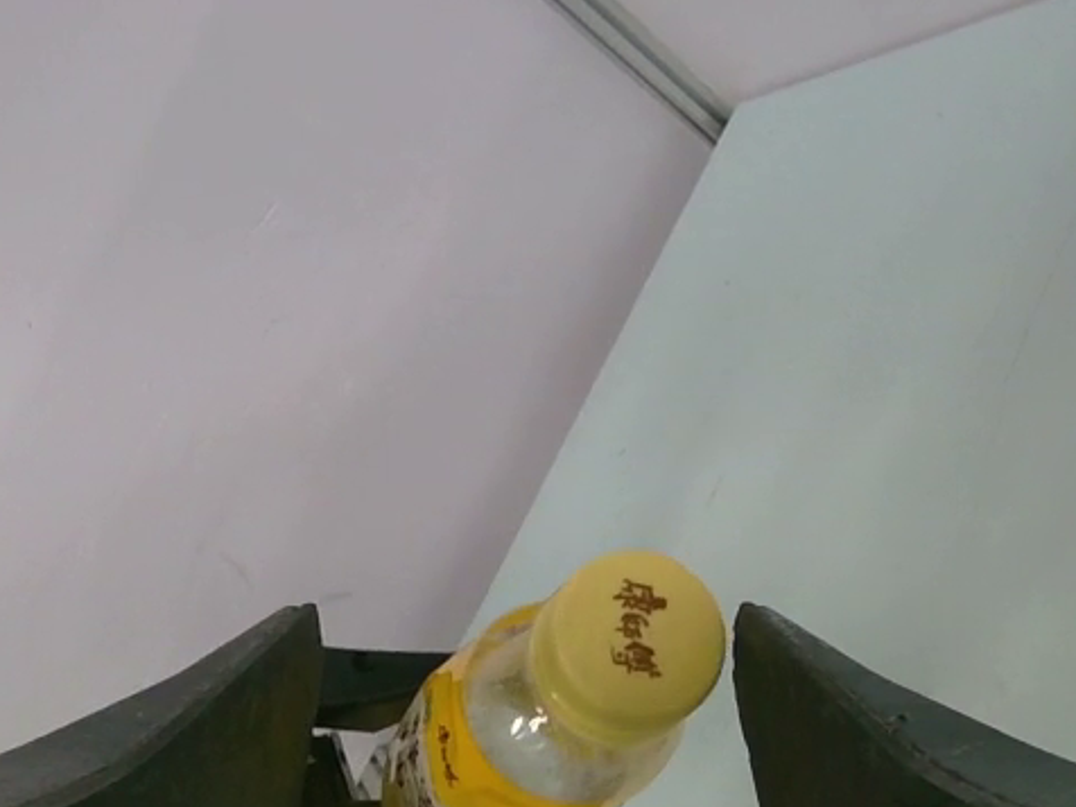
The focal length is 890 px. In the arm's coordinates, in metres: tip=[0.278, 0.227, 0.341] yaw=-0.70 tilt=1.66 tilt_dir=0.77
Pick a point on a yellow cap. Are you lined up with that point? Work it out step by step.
Yellow cap: pixel (636, 629)
Where the gripper would land if lowered vertically: (542, 634)
Error right in the image: about 0.011 m
Error up in the image: about 0.000 m
Image right, in the arm's axes = (cos(yaw), sin(yaw)) = (cos(-0.70), sin(-0.70)) = (0.765, -0.644)
Image up, in the arm's axes = (-sin(yaw), cos(yaw)) = (0.644, 0.765)
Move = error right * image right + error up * image up = 0.011 * (0.765, -0.644) + 0.000 * (0.644, 0.765) = (0.008, -0.007) m
Target = tip + move = (0.278, 0.227) + (0.008, -0.007) = (0.286, 0.220) m
Distance to move = sqrt(0.008^2 + (-0.007)^2) = 0.011 m
Lined up (within 0.02 m)? 0.011 < 0.02, so yes
